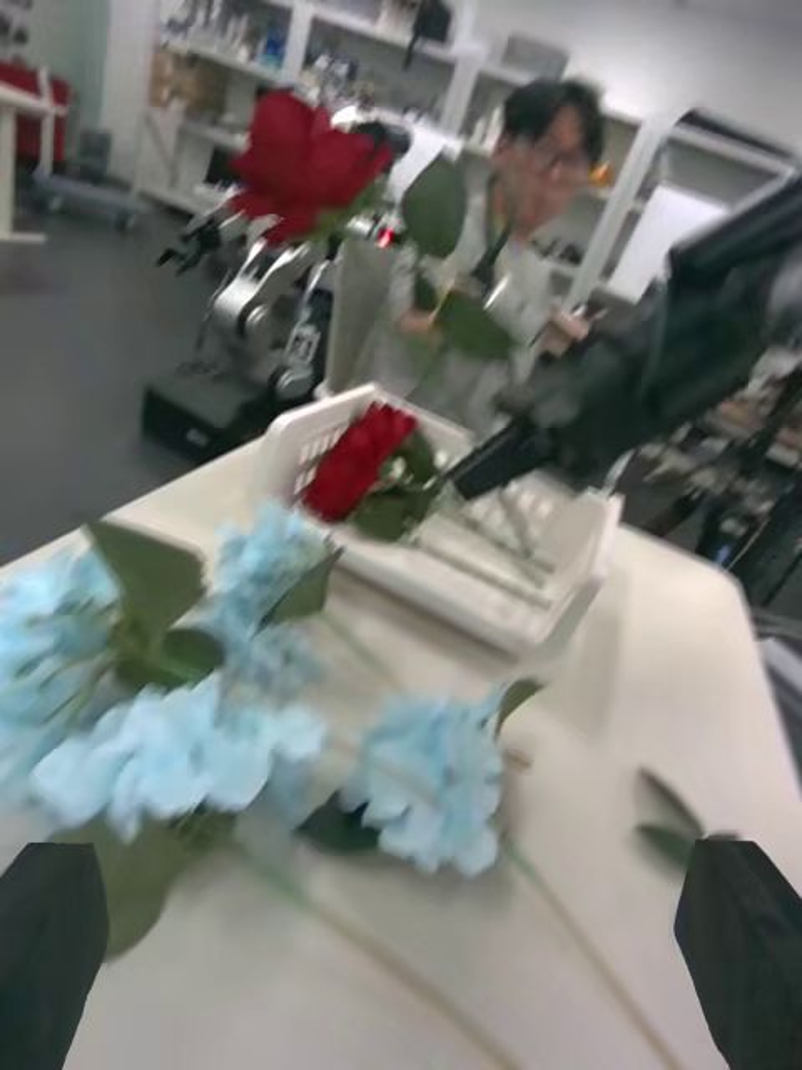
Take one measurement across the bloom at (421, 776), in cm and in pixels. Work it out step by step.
True size ≈ 10.7 cm
Opposite edges: (417, 865), (426, 698)
Apparent size = √((426 - 417)² + (865 - 698)²) = 167 px
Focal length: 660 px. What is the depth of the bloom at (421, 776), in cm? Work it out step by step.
Distance from the camera = focal length × true size / apparent size = 660 × 10.7 / 167 = 42.3 cm
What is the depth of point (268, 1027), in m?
0.32
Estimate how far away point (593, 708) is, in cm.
62.9
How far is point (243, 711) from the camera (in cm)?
38.1
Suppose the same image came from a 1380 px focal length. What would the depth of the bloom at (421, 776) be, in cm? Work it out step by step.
Distance from the camera = focal length × true size / apparent size = 1380 × 10.7 / 167 = 88.4 cm
